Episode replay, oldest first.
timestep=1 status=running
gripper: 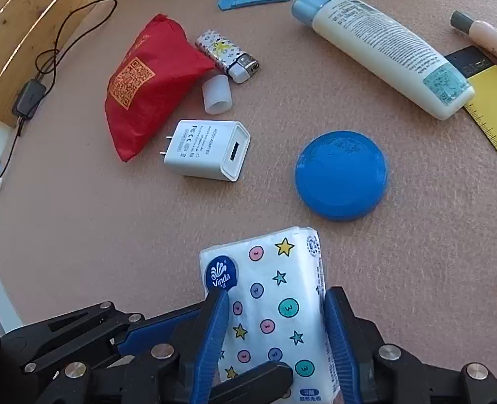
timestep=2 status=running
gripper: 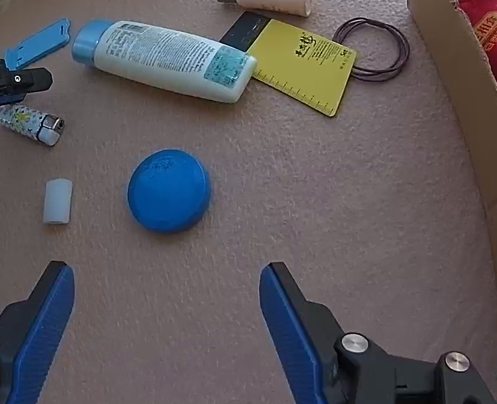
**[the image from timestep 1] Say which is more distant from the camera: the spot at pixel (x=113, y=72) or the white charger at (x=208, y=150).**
the spot at pixel (x=113, y=72)

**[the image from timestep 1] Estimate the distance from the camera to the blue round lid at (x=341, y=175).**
0.148 m

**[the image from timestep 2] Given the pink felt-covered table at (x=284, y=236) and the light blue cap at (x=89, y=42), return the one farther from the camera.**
the light blue cap

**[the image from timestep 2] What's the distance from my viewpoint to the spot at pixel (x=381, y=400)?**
0.064 m

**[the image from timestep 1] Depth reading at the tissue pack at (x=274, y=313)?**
0.110 m

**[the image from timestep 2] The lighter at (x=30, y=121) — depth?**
0.251 m

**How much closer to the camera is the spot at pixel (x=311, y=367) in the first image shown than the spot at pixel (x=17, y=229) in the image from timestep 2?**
0.137 m

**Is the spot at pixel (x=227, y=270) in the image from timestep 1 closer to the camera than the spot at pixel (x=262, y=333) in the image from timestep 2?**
yep

